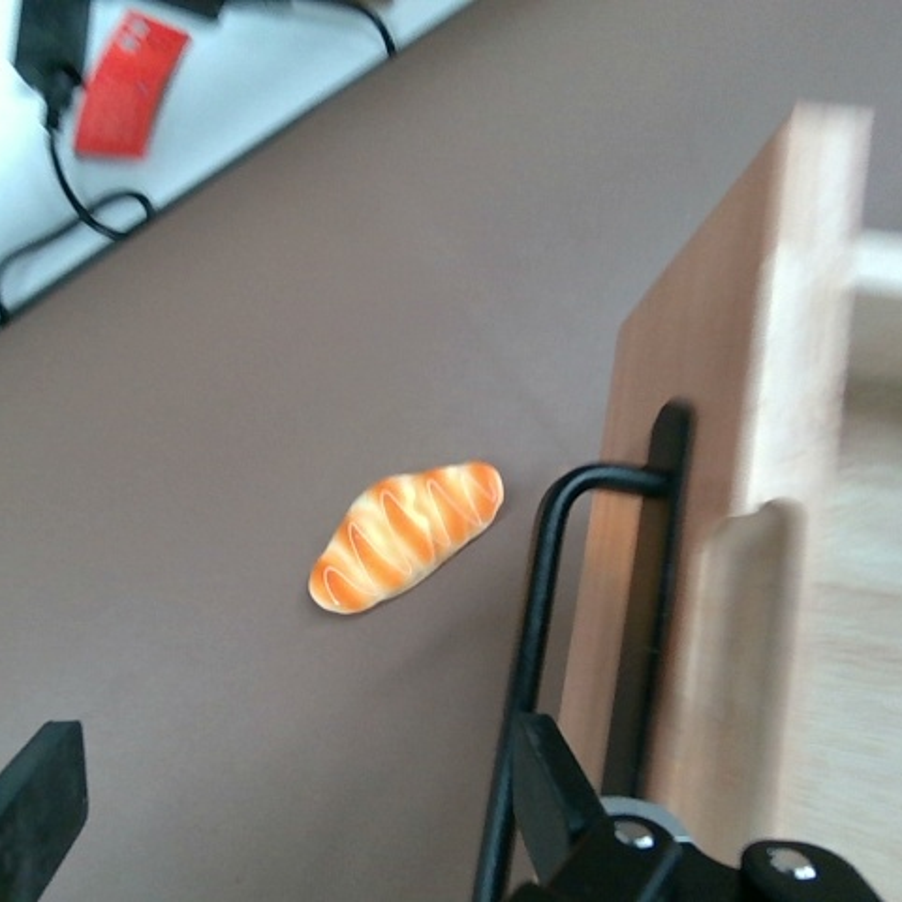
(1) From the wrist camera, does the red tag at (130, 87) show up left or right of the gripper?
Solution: left
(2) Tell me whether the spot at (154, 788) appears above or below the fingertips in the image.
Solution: below
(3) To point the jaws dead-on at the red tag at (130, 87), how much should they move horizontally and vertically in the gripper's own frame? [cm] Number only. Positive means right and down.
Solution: -12.8, -24.1
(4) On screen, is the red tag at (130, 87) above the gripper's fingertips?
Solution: yes
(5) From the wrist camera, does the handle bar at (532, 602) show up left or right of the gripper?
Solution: right
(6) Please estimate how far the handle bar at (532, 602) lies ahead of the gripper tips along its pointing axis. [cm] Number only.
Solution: 3.3
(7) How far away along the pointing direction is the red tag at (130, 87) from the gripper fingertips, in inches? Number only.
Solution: 13.9
